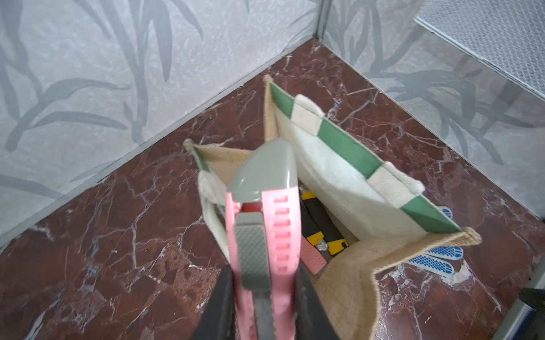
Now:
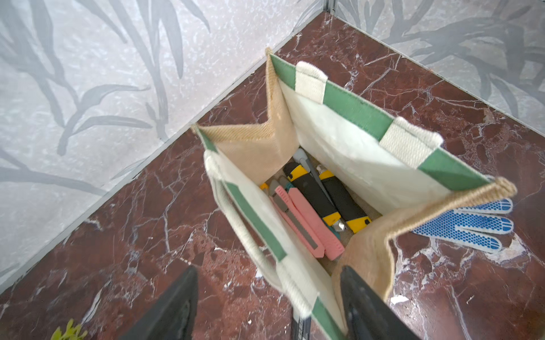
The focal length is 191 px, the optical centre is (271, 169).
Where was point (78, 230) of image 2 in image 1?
[20, 239]
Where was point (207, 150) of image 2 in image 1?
[202, 170]
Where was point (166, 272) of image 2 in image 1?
[130, 291]
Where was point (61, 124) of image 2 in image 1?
[15, 116]
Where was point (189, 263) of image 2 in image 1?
[158, 281]
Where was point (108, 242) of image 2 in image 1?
[60, 254]
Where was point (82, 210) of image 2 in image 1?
[27, 215]
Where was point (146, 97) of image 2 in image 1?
[125, 96]
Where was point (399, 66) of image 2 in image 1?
[377, 100]
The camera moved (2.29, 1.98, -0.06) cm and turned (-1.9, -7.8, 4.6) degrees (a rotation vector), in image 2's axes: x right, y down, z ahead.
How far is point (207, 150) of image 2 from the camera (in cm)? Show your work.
Match in image 1: (202, 170)
Lens distortion: small
Corrected for the turn = (202, 170) rotated by (1.9, 7.8, -4.6) degrees = (230, 168)
Disparity in x = 230 - 207 = 23 px
Pixels from centre = 230 - 271 = -41 px
Depth = (focal length · move right - pixels from centre · move ahead) / disparity = (191 · 2.29 - (-41) · (-0.06)) / 23 = (437.39 - 2.46) / 23 = 434.93 / 23 = 18.9 cm
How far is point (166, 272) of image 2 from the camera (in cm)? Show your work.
Match in image 1: (130, 291)
Lens distortion: small, but non-square pixels can throw off triangulation
Depth ≈ 39.8 cm
